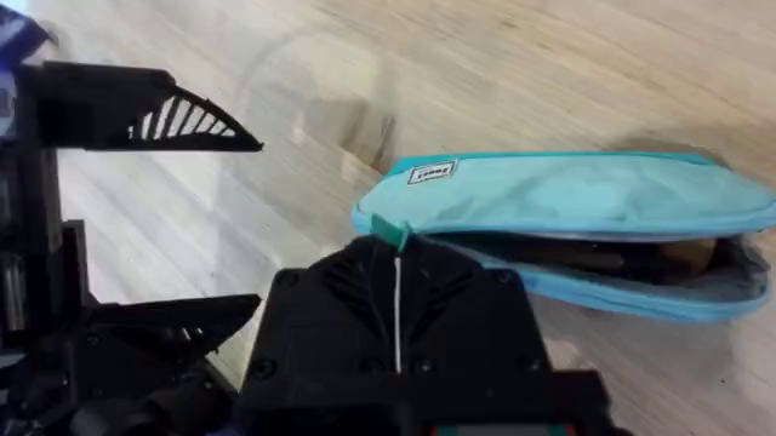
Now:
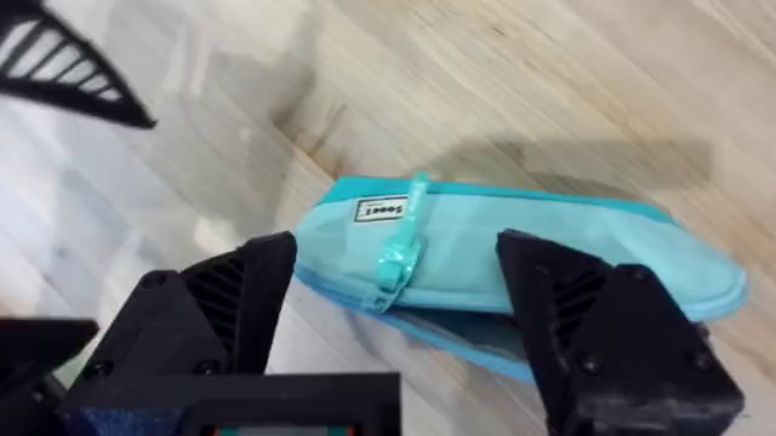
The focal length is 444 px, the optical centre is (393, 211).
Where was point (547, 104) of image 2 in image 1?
[566, 78]
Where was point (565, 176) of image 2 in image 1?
[596, 139]
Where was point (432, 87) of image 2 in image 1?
[461, 88]
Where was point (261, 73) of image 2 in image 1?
[328, 109]
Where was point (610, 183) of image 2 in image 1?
[643, 137]
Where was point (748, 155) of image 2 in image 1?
out of view
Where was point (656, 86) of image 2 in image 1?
[671, 35]
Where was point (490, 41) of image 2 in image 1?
[504, 36]
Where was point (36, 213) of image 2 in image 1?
[195, 249]
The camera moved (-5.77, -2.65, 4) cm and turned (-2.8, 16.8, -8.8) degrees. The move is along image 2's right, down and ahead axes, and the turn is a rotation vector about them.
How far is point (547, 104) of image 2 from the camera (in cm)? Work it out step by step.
Match in image 1: (566, 78)
Lens distortion: small
With the camera's turn undone = (566, 78) rotated by (2.8, -16.8, 8.8) degrees = (448, 81)
Disparity in x = 448 - 547 = -99 px
Pixels from centre = 448 - 393 = 55 px
Depth = (focal length × move right - pixels from centre × move ahead) / disparity = (444 × (-5.77) - 55 × 4) / (-99) = (-2561.88 - 220) / (-99) = -2781.88 / (-99) = 28.1 cm
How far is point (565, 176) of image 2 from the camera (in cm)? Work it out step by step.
Match in image 1: (596, 139)
Lens distortion: small
With the camera's turn undone = (596, 139) rotated by (2.8, -16.8, 8.8) degrees = (464, 144)
Disparity in x = 464 - 565 = -101 px
Pixels from centre = 464 - 393 = 71 px
Depth = (focal length × move right - pixels from centre × move ahead) / disparity = (444 × (-5.77) - 71 × 4) / (-101) = (-2561.88 - 284) / (-101) = -2845.88 / (-101) = 28.2 cm
